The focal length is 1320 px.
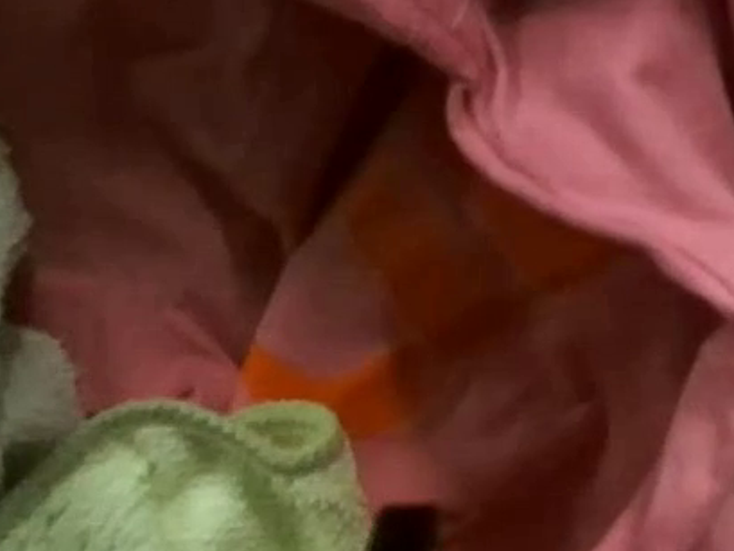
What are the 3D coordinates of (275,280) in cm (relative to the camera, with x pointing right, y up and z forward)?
(-1.7, -0.1, 26.2)

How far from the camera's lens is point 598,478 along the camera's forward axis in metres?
0.264

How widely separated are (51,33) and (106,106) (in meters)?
0.016

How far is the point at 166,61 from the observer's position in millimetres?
252

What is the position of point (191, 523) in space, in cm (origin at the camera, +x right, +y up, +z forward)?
(-3.2, -4.6, 24.5)

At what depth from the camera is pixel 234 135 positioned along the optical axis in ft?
0.826

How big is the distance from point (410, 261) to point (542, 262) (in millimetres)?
25

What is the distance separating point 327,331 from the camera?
261 mm

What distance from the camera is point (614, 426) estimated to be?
25.8cm

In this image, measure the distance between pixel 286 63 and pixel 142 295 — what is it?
2.22 inches

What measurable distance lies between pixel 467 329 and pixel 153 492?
6.7 centimetres

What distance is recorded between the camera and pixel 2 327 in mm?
261

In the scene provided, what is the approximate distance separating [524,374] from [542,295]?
0.057 feet

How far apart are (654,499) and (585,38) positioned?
0.227ft

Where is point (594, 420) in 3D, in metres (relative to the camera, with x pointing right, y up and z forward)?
(0.046, -0.029, 0.259)

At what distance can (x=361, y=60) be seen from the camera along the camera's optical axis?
0.242 m

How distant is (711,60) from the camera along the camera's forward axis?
0.640 ft

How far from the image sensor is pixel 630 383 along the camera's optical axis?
0.252 meters
